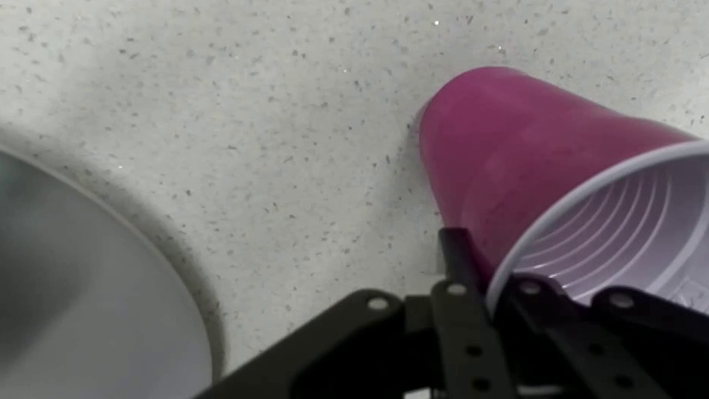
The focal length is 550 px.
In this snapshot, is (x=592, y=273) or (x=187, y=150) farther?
(x=187, y=150)

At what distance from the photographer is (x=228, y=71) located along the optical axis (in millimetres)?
226

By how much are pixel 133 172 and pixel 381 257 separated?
123 millimetres

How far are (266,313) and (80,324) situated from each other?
3.54 inches

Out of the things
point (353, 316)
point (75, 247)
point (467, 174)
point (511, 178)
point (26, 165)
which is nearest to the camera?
point (353, 316)

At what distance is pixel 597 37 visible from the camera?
0.24 metres

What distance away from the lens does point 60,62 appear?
0.22 meters

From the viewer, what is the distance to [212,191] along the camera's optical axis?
251mm

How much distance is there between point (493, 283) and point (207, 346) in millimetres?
192

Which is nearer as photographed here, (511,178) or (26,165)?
(511,178)

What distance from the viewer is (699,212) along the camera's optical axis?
0.17 metres

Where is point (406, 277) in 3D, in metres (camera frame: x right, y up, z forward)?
(0.027, -0.041, 0.290)

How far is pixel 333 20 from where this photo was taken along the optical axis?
0.22m

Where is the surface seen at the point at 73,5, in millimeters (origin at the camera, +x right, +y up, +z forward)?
(-104, 72, 208)

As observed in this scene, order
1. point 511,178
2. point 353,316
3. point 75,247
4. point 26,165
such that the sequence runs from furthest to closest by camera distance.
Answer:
point 75,247 → point 26,165 → point 511,178 → point 353,316

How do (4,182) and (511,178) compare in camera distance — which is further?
(4,182)

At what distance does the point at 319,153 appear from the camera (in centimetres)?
24.9

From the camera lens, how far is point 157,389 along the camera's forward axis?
297 mm

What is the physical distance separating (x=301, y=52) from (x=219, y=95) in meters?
0.04

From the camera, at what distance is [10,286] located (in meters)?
0.26

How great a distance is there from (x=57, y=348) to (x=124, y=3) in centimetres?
17.4

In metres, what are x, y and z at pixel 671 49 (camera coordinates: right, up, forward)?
(0.142, 0.067, 0.246)
